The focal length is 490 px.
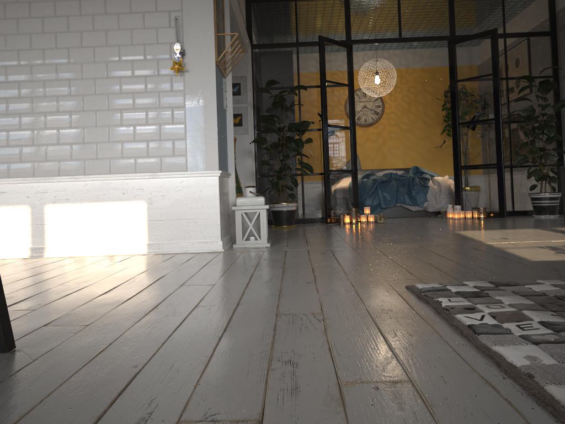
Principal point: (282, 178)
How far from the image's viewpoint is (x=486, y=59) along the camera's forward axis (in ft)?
19.8

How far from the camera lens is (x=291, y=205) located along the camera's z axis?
5.61 m

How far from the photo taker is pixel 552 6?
635cm

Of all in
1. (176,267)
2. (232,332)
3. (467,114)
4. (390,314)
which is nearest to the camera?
(232,332)

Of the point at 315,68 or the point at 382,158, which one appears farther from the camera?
the point at 382,158

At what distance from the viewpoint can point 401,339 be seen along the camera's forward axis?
4.43 feet

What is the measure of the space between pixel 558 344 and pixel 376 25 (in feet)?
19.0

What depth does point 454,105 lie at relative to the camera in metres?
6.33

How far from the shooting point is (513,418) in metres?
0.87

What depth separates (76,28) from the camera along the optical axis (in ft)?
12.0

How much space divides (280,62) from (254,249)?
3478mm

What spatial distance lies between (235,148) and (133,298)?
13.5 feet

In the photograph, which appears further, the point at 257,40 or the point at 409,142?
the point at 409,142

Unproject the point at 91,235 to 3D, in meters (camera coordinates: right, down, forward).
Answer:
(-1.42, 0.42, 3.63)

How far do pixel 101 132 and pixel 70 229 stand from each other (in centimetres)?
76

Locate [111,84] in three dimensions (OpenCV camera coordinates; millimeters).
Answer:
(-1274, -698, 3630)

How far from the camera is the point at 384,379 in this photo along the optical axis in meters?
1.08

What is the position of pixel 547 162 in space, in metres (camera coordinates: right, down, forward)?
(3.22, -0.20, 5.94)

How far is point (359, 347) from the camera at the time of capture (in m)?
1.30

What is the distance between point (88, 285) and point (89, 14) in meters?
2.22

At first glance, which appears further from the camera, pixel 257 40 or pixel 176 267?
pixel 257 40

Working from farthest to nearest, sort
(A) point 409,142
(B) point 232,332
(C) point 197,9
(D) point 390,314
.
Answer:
(A) point 409,142 → (C) point 197,9 → (D) point 390,314 → (B) point 232,332

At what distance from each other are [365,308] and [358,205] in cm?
466
